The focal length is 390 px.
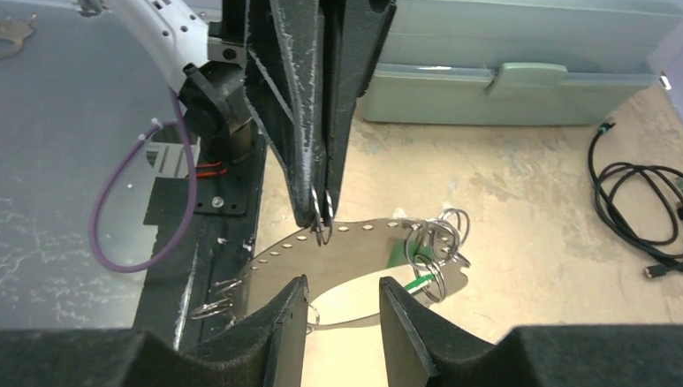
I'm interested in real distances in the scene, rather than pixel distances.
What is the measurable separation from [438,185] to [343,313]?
0.727 ft

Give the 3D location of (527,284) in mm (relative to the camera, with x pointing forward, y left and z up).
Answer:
(468, -231, -112)

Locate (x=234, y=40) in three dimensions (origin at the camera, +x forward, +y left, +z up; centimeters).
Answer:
(18.2, 5.0, 7.2)

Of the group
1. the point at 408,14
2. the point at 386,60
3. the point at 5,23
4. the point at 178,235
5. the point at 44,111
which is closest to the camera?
the point at 178,235

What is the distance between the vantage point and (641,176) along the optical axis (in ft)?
1.897

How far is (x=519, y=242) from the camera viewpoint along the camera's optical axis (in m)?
0.496

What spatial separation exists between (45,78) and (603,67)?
2.503ft

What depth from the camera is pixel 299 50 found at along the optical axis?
12.7 centimetres

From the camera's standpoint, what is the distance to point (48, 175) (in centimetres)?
46.4

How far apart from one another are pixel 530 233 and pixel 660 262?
182mm

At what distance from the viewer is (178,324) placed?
39.4 centimetres

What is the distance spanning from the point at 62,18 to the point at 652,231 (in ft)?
3.066

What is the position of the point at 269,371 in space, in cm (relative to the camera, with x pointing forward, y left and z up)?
(6.7, 1.3, -3.2)

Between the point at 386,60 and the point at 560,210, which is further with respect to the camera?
the point at 560,210

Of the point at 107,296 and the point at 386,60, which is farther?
the point at 386,60

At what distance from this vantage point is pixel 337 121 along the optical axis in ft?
0.439

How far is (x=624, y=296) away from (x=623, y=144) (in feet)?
0.894

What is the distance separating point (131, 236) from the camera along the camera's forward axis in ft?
1.432

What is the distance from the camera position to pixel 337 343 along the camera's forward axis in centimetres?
40.9

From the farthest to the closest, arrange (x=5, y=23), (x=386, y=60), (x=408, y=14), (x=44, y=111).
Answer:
(x=5, y=23), (x=44, y=111), (x=386, y=60), (x=408, y=14)

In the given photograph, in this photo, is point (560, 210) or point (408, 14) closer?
point (408, 14)

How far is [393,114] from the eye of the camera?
1.808 feet

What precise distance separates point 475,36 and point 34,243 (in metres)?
0.549
